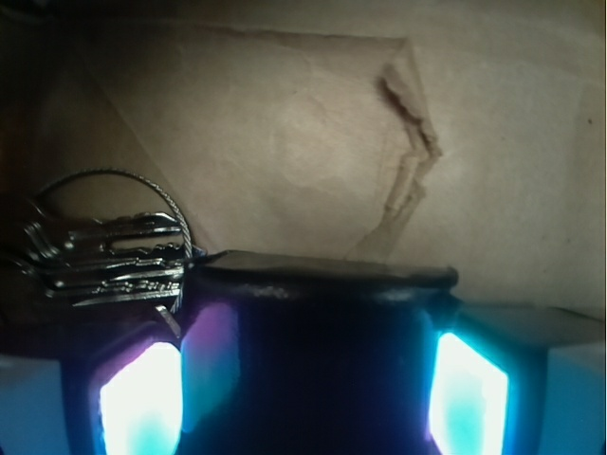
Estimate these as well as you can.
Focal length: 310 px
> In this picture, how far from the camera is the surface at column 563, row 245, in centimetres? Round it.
6
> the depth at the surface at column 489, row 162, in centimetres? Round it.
6
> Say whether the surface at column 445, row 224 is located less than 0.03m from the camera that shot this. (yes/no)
No.
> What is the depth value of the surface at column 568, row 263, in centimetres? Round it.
6
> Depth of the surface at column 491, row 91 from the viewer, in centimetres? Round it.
6
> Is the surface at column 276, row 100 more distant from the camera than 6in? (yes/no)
No.
